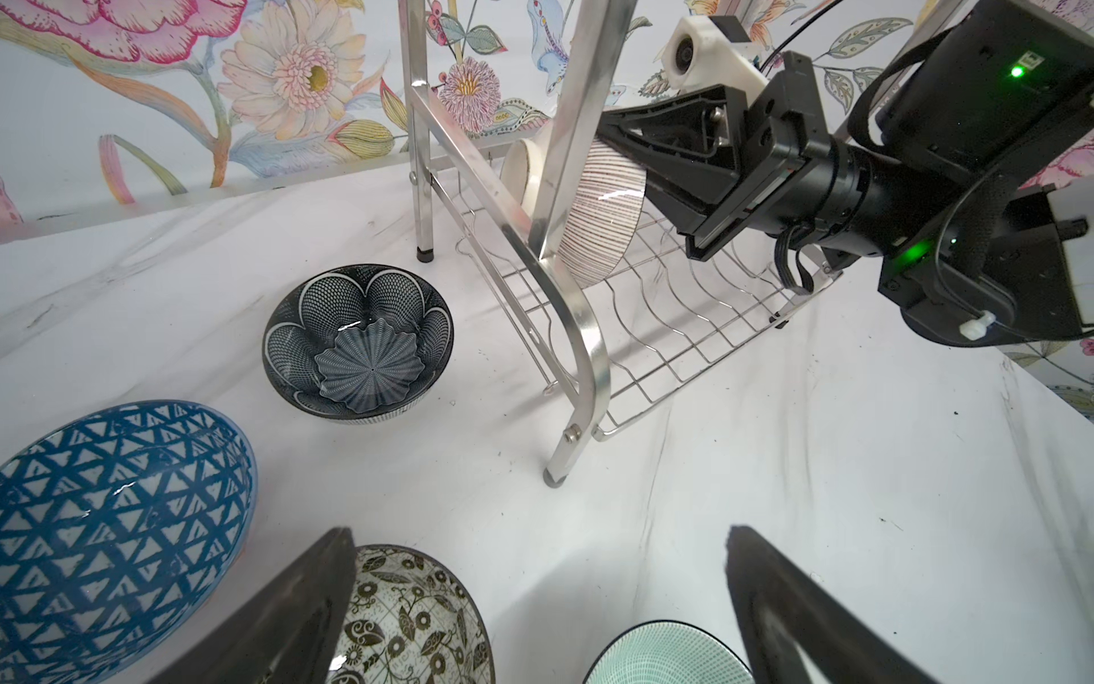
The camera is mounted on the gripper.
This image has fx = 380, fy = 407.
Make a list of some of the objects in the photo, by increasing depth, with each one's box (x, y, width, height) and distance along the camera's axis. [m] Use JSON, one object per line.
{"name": "brown floral bowl", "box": [328, 545, 167, 139], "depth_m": 0.211}
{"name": "black patterned bowl", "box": [262, 264, 192, 159], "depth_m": 0.296}

